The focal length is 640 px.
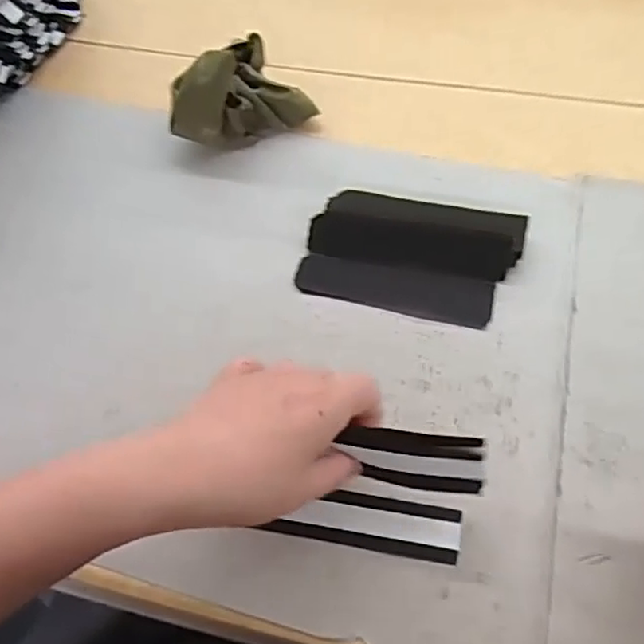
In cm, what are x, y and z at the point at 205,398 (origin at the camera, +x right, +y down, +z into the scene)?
(-6.1, 4.0, 33.4)

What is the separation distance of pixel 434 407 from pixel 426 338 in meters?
0.052

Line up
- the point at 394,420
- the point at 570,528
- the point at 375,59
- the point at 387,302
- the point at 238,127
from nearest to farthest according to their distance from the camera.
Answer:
1. the point at 570,528
2. the point at 394,420
3. the point at 387,302
4. the point at 238,127
5. the point at 375,59

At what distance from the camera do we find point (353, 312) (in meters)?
0.458

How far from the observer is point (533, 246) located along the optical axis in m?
0.469

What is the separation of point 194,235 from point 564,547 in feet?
1.095

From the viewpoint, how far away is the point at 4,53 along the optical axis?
1.889 ft

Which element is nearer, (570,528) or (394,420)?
(570,528)

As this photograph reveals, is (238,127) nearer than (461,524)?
No

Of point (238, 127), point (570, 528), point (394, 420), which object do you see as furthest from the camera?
point (238, 127)

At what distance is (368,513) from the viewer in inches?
14.67

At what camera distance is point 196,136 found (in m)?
0.516

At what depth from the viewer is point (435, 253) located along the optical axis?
0.468 meters

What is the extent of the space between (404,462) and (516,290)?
163mm

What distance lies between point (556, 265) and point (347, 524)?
0.787 feet

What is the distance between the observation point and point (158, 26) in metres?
0.626

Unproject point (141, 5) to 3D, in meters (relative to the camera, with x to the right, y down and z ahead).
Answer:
(-0.182, -0.318, 0.645)

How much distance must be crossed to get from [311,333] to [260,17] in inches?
13.98

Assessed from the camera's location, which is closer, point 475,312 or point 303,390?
point 303,390

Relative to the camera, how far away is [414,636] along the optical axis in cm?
34.8

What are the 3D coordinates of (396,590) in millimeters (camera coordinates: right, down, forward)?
(42, 151, 358)

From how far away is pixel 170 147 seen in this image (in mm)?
543

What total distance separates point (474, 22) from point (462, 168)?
0.664ft
